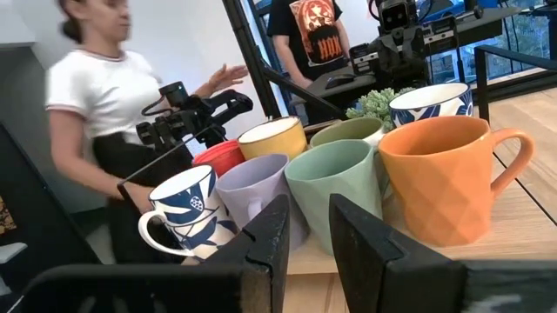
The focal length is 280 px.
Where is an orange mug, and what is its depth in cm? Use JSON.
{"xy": [435, 177], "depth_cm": 22.2}
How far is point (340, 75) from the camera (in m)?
1.201
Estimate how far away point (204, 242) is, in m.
0.338
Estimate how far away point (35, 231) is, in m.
1.804
